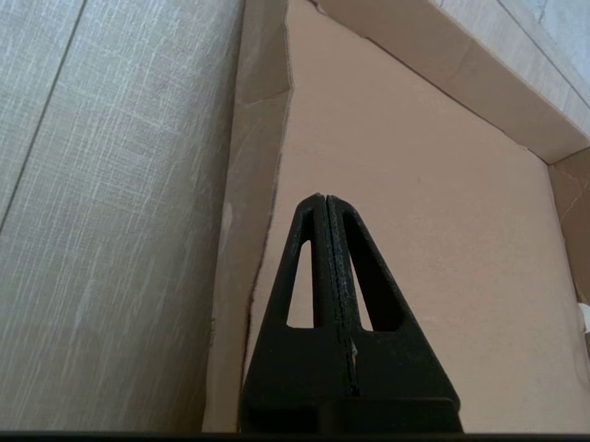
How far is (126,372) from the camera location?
0.153 m

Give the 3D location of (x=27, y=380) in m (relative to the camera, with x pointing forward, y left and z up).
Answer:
(0.135, 0.093, -0.055)

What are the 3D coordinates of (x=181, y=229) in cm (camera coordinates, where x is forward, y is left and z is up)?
(17.5, 5.0, -0.4)

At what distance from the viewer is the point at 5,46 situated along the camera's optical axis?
5.67 inches

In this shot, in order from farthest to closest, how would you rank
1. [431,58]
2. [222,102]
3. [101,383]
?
[431,58]
[222,102]
[101,383]

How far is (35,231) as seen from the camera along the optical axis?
144mm

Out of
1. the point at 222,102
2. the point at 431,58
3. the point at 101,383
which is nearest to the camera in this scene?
the point at 101,383

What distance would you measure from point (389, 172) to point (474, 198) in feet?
0.277

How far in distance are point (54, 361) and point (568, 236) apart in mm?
382

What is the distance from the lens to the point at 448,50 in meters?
0.245

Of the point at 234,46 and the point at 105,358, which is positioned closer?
the point at 105,358

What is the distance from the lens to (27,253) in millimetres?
142

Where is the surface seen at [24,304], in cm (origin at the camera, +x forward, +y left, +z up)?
(13.9, 9.6, -3.0)

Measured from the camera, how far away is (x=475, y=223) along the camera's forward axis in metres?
0.272

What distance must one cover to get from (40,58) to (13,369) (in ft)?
0.373

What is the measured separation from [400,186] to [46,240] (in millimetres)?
178

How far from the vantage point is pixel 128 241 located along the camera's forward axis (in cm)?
16.2

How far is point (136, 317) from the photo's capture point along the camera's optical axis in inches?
6.25

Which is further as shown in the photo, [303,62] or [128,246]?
[303,62]

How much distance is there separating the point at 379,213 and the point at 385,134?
4.9 cm

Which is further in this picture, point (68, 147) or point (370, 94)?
point (370, 94)

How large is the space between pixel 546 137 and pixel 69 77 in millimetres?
333

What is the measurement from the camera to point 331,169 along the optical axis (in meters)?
0.206
